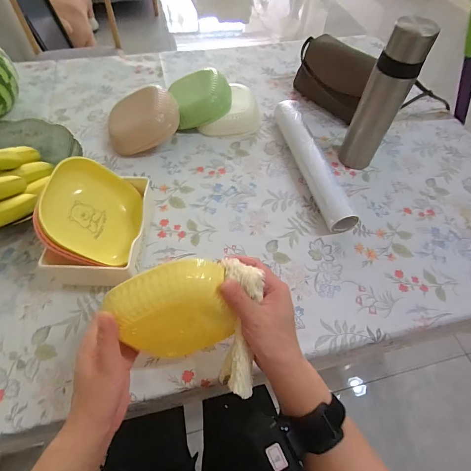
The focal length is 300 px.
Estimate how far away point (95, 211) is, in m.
0.411
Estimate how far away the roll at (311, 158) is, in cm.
56.8
